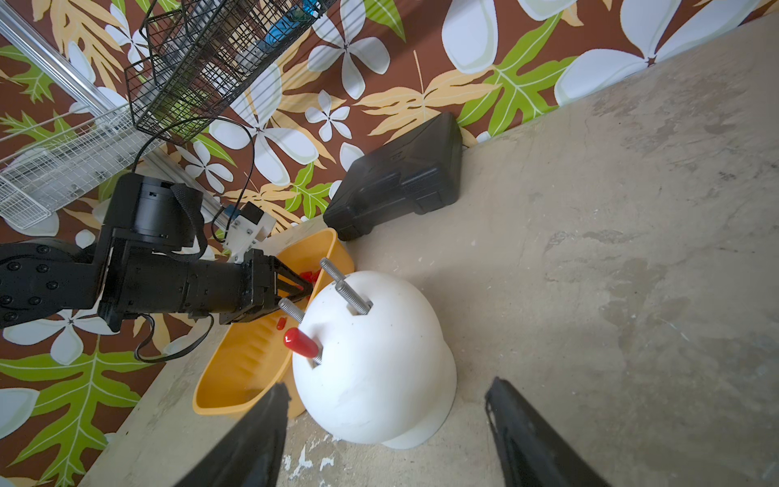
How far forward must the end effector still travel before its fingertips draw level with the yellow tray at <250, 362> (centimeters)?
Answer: The yellow tray at <250, 362>: 20.9 centimeters.
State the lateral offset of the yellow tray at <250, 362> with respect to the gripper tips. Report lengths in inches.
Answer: About 7.7 inches to the left, I think.
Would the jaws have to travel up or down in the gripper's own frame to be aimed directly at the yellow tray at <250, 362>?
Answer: It's down.
